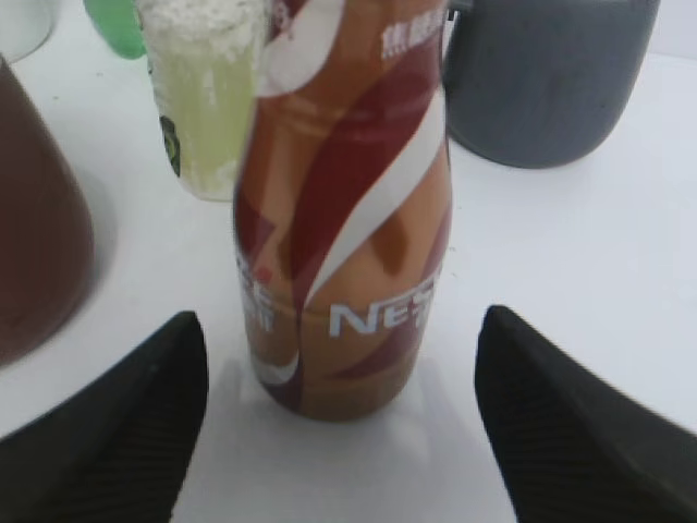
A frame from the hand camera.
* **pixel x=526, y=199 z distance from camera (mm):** 245
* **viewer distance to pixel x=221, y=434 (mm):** 162
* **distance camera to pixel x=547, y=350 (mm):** 96
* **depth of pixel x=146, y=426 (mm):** 86
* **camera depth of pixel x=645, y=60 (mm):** 346
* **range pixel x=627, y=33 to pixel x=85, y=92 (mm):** 262
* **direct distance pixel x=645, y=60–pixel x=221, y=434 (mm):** 340
